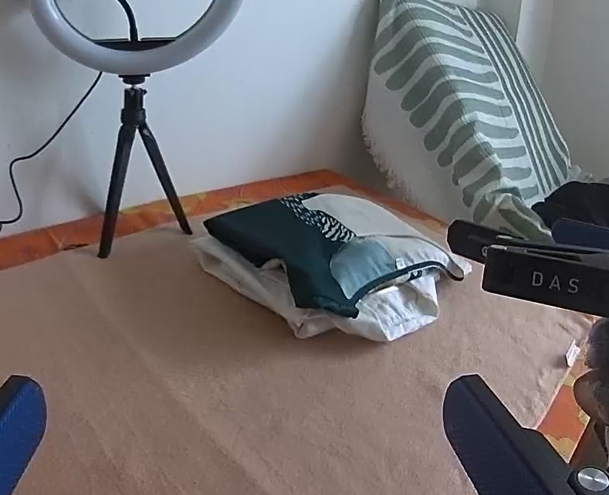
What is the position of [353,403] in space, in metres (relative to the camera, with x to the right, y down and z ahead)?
(0.045, 0.136, 0.401)

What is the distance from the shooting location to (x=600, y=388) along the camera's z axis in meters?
0.188

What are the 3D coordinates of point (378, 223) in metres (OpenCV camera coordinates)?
(0.099, -0.031, 0.626)

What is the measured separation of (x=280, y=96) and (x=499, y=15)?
858 millimetres

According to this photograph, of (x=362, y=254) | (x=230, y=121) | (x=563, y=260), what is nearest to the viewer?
(x=563, y=260)

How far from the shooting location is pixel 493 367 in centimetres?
47.0

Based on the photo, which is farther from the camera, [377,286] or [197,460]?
[377,286]

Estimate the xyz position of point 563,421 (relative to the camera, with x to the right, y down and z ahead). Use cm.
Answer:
(26.8, 17.4, 40.8)

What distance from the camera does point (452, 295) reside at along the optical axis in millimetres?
591

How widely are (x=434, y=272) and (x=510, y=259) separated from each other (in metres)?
0.406

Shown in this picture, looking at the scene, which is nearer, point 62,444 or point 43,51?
point 62,444

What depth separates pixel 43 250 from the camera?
21.60 inches

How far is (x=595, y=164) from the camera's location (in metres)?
1.419

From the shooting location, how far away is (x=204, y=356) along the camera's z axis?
424 mm

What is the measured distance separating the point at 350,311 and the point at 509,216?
1.715 feet

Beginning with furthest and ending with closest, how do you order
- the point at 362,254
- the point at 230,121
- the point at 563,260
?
the point at 230,121, the point at 362,254, the point at 563,260

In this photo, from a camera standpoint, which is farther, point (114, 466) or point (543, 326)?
point (543, 326)

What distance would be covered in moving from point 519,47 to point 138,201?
119.7 cm

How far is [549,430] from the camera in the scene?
0.396 metres

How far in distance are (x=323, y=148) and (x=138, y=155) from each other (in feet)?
1.419

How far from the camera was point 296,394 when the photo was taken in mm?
402

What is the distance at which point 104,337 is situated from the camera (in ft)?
1.387
